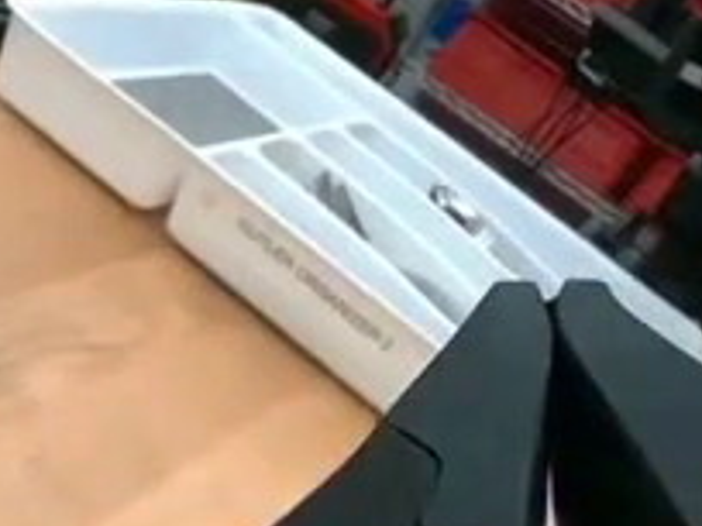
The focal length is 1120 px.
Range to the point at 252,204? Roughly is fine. 51 cm
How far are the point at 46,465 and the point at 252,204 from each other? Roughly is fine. 17 cm
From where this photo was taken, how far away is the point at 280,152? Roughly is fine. 60 cm
